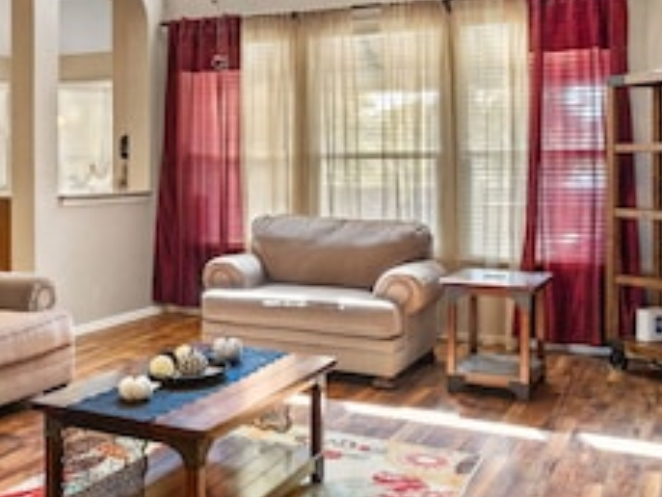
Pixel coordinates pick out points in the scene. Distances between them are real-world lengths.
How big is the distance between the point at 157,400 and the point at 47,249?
3149 millimetres

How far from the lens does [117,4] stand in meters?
7.10

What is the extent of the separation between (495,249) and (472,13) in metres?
1.60

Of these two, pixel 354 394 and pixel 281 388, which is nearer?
pixel 281 388

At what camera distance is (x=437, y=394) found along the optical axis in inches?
205

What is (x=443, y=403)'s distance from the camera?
5.03 meters

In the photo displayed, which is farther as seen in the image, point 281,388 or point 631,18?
point 631,18

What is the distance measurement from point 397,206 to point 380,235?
80 cm

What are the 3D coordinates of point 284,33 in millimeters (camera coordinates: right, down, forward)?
(-364, -1615, 6776)

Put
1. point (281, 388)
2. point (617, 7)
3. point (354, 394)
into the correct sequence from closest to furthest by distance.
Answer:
point (281, 388) → point (354, 394) → point (617, 7)

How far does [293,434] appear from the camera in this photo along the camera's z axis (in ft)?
13.7

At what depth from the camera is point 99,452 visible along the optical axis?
3.87 m

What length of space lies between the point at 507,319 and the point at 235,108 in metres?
2.45

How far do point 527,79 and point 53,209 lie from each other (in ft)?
10.7

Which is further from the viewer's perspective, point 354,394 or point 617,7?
point 617,7

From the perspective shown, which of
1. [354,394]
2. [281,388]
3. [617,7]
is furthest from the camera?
[617,7]

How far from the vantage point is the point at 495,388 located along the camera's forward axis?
533cm

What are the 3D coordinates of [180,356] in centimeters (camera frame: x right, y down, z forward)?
(-55, 39, 328)

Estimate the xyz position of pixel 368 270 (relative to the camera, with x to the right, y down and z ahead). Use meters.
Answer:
(0.19, 0.12, 5.86)

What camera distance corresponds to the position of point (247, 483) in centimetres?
329

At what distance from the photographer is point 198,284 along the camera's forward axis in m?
7.16

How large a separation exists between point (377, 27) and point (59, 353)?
11.1 ft

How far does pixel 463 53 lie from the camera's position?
21.1ft
